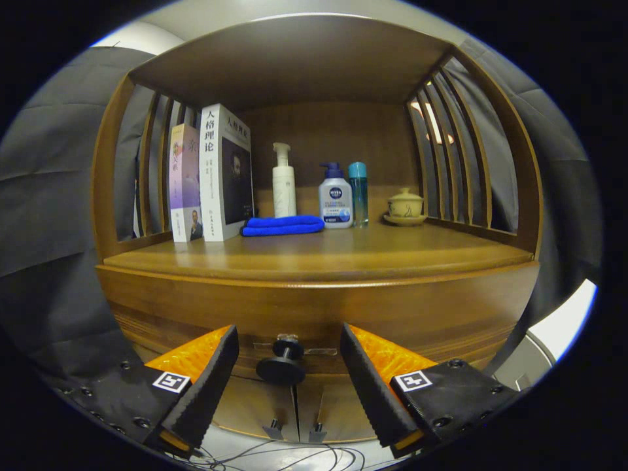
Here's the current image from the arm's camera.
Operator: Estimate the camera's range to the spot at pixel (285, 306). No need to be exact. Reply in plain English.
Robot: From where the picture was taken, the spot at pixel (285, 306) is about 16 centimetres away.
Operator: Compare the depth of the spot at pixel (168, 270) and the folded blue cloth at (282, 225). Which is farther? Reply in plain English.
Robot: Between the spot at pixel (168, 270) and the folded blue cloth at (282, 225), the greater distance from the camera belongs to the folded blue cloth at (282, 225).
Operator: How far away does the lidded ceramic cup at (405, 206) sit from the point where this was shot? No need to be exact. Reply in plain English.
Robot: The depth at the lidded ceramic cup at (405, 206) is 38 centimetres.
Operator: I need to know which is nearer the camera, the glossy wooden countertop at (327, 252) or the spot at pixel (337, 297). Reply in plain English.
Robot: Of the glossy wooden countertop at (327, 252) and the spot at pixel (337, 297), the one in front from the camera's view is the spot at pixel (337, 297).
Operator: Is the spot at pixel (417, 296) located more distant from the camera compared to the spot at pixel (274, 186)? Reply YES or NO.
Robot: NO
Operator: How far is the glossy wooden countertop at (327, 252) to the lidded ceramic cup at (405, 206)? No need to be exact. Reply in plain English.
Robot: The Euclidean distance from the glossy wooden countertop at (327, 252) to the lidded ceramic cup at (405, 206) measures 24 centimetres.
